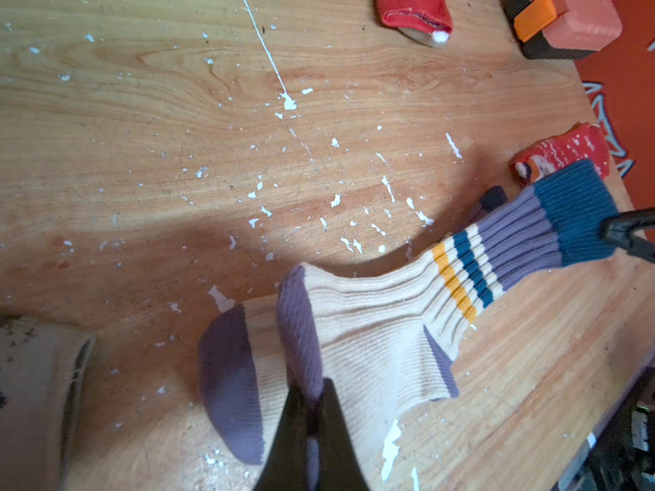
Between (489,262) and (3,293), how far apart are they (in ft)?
0.977

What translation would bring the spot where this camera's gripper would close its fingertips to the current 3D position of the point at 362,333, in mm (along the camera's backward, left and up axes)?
(-75, -27, -2)

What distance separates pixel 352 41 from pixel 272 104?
0.349ft

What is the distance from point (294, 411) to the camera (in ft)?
0.257

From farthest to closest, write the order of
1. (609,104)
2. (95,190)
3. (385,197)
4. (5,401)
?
(609,104) → (385,197) → (95,190) → (5,401)

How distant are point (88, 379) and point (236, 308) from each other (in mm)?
70

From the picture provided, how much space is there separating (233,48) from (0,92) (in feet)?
0.414

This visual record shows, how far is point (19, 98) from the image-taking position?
0.406 ft

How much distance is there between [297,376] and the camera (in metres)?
0.085

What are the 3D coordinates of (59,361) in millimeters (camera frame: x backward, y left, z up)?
(-110, 113, -46)

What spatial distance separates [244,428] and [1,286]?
123mm

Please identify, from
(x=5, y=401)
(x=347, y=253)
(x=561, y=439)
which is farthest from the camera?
(x=561, y=439)

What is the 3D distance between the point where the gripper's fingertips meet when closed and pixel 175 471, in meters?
0.090

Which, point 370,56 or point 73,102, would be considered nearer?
point 73,102

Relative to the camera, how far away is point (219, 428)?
13.2 cm

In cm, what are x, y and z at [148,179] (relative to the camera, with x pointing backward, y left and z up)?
(-14.4, 9.9, 3.4)

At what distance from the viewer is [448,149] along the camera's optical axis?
0.269 m

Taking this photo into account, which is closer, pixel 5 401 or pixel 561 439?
pixel 5 401

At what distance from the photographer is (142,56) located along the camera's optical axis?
0.154m

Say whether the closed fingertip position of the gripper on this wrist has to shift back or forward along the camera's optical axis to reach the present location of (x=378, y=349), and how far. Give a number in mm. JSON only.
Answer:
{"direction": "forward", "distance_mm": 76}

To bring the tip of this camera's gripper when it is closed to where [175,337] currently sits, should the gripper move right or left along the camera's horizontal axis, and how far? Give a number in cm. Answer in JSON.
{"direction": "left", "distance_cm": 7.2}

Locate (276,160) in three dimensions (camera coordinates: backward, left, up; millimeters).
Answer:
(-182, 35, 54)

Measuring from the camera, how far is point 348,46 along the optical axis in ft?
0.767

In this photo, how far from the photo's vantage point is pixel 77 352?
4.43 inches

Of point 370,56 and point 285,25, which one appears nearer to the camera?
point 285,25

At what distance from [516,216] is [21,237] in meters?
0.319

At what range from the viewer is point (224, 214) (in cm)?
16.0
